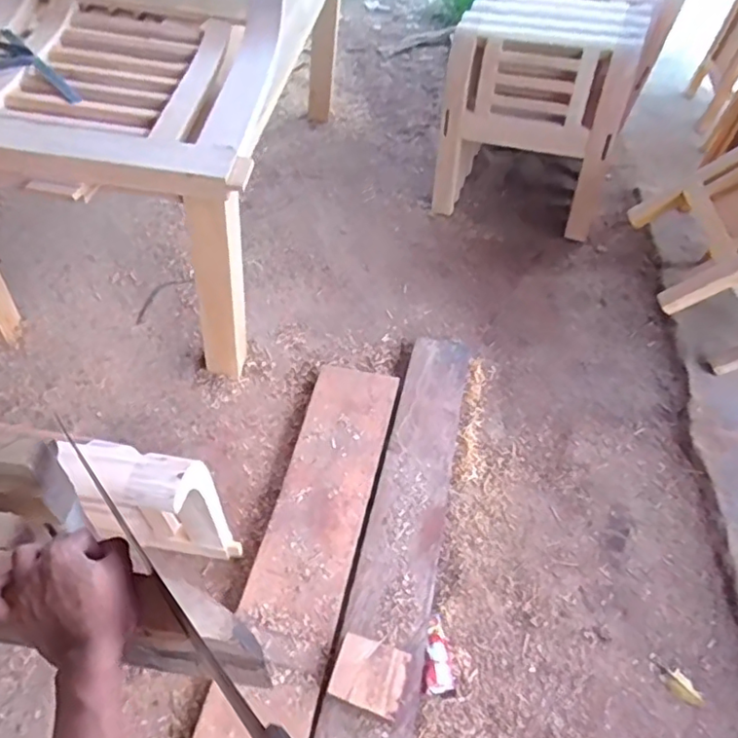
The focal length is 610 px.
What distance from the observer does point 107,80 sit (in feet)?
4.214

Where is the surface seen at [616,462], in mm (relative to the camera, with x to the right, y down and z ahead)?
(672, 257, 1688)

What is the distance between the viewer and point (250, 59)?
1.318m

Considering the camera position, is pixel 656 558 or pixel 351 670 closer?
pixel 351 670

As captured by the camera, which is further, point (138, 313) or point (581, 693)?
point (138, 313)

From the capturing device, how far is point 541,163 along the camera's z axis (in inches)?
93.65

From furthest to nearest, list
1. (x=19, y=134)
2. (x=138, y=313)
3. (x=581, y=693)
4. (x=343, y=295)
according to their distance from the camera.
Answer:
1. (x=343, y=295)
2. (x=138, y=313)
3. (x=581, y=693)
4. (x=19, y=134)

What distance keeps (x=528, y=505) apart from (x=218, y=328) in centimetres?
93.6

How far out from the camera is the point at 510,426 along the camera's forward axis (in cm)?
177.5

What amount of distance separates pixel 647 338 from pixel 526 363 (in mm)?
378

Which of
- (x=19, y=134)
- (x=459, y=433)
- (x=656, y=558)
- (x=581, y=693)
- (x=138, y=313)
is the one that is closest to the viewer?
(x=19, y=134)

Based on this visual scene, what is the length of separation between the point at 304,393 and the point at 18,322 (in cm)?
87.6

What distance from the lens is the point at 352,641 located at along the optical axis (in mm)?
1266

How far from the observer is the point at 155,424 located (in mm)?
1642

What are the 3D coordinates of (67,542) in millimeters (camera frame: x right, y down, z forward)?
(-262, 151, 518)

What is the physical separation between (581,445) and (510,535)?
0.349m

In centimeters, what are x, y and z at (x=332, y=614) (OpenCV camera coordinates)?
(-8.0, 53.8, 132.3)

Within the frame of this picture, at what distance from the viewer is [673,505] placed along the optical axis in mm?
1577

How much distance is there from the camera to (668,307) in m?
1.643

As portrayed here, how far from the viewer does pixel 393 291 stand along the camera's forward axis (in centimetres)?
207.7

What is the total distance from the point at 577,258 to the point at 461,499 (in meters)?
1.085

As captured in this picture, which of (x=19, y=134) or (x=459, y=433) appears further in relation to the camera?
(x=459, y=433)

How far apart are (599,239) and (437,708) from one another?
171.2cm
